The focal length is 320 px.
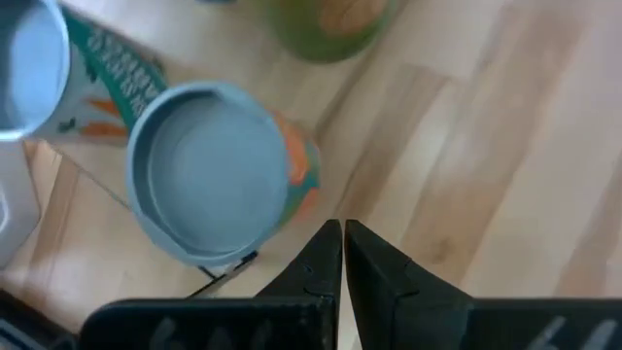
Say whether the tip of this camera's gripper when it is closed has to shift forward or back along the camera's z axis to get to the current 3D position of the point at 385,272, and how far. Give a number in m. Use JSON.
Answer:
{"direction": "back", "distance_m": 0.042}

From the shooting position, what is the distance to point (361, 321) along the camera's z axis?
82 millimetres

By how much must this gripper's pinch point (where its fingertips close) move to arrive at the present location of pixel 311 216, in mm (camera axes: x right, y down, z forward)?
(-12, 8, 111)

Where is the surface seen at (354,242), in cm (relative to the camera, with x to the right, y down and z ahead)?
(1.1, 1.8, 8.6)

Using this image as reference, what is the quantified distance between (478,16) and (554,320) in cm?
20.9

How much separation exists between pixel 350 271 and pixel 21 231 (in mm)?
309

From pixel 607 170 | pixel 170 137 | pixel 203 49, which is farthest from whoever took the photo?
pixel 203 49

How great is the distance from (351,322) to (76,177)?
252mm

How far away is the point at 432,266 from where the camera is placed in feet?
0.670

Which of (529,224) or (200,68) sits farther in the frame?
(200,68)

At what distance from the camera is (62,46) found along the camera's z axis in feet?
0.438

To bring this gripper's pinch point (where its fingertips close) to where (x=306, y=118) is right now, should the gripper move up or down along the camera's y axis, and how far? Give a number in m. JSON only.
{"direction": "up", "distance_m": 0.060}

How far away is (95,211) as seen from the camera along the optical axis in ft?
0.851

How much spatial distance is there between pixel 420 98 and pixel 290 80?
89 mm

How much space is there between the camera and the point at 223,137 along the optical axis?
131 millimetres

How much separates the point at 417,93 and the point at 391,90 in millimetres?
17

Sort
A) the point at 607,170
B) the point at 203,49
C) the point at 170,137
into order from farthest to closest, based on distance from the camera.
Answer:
the point at 203,49 > the point at 607,170 > the point at 170,137

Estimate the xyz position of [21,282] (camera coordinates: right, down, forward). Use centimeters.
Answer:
(-26.1, 9.3, 27.9)

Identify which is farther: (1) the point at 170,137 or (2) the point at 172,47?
(2) the point at 172,47

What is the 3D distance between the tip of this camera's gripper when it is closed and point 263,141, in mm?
49

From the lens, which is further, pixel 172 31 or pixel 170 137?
pixel 172 31

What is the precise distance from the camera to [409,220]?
206mm

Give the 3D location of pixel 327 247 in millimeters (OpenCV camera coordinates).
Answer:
(3, 18, 81)

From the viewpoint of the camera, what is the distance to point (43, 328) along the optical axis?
263mm

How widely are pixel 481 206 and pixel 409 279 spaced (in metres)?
0.157

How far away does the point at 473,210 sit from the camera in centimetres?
19.8

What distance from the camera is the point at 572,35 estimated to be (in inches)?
7.18
